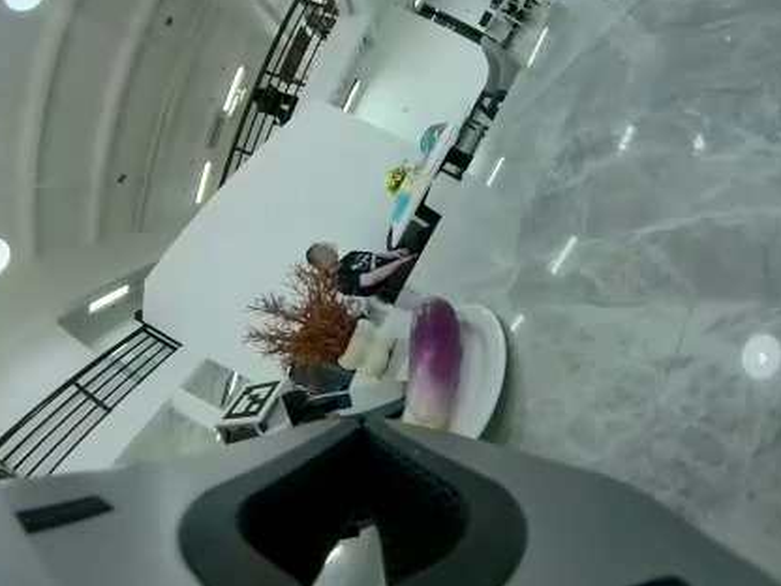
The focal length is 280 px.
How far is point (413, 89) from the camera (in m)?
5.072
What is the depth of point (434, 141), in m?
1.483
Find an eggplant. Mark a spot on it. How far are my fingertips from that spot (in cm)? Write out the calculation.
Where the fingertips would meet: pixel (349, 420), depth ~ 10.7 cm
Eggplant: pixel (434, 344), depth ~ 26.5 cm
Forward = object depth - fingertip depth = 26.5 - 10.7 = 15.8 cm
Right of the fingertips ~ 7.2 cm
Down from the fingertips ~ 0.2 cm
Straight-line distance = sqrt(forward**2 + right**2 + down**2) = sqrt(15.8**2 + 7.2**2 + 0.2**2) = 17.4 cm
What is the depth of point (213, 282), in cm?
386.3
